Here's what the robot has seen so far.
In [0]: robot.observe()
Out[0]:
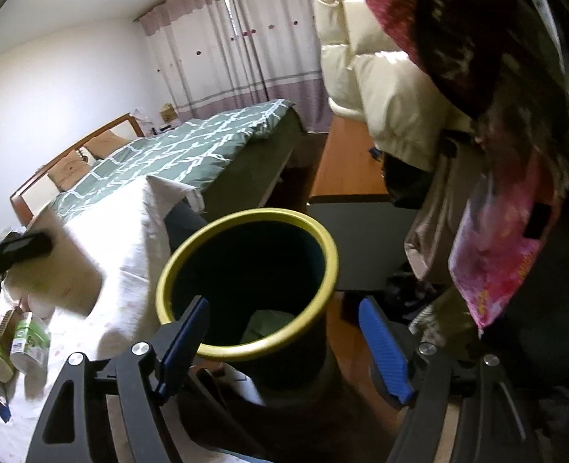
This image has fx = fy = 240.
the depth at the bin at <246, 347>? 7.9 inches
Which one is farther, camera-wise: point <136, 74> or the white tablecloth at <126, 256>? point <136, 74>
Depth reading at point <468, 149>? 7.1 inches
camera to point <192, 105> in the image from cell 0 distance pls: 114.5 inches
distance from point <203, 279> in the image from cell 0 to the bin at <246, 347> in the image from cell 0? 7.4 inches
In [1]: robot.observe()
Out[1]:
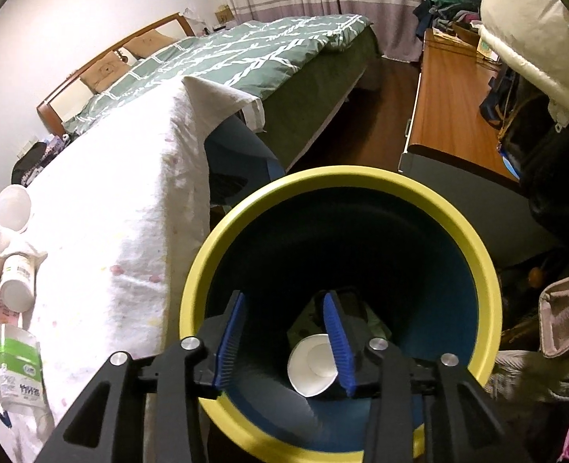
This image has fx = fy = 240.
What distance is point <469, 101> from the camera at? 17.5 inches
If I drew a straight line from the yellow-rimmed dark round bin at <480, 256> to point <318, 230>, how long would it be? 6.0 inches
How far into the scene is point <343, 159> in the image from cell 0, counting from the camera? 29.7 inches
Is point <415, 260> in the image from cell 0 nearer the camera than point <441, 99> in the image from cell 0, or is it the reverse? point <441, 99> in the image from cell 0
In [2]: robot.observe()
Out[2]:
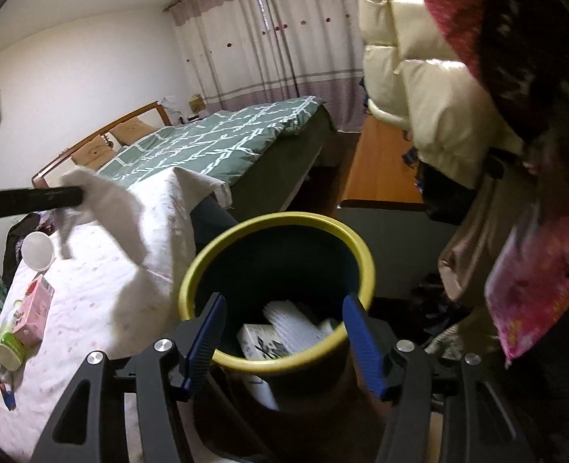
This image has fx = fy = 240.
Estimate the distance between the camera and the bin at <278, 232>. 14.4 inches
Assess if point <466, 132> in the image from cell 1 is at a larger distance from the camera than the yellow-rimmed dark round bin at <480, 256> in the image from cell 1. yes
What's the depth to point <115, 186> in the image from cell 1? 7.5 inches
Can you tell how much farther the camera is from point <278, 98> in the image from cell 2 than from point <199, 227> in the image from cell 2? 84.9 inches
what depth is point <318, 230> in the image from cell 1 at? 9.4 inches
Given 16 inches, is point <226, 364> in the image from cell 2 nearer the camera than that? yes
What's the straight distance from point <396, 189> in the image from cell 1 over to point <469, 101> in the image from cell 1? 22.8 inches
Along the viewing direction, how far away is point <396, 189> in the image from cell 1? 7.4 inches
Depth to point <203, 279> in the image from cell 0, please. 14.2 inches
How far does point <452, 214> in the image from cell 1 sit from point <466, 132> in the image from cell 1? 15.6 inches
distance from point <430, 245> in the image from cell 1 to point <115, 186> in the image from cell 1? 11.7 inches
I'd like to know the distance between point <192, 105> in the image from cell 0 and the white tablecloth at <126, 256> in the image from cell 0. 132.4 inches
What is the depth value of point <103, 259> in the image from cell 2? 11.7 inches
